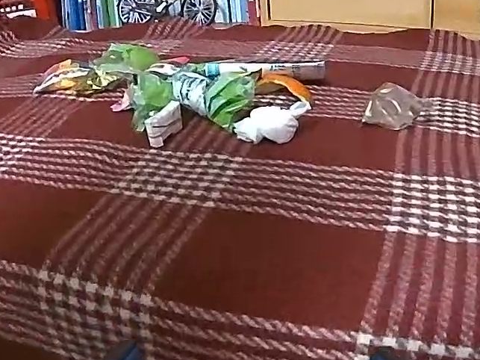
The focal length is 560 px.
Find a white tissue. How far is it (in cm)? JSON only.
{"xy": [275, 125], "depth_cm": 45.2}
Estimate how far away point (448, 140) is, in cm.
45.4
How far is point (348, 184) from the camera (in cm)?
40.2
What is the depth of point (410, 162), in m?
0.42
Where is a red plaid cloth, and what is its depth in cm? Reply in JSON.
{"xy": [5, 232], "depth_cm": 37.8}
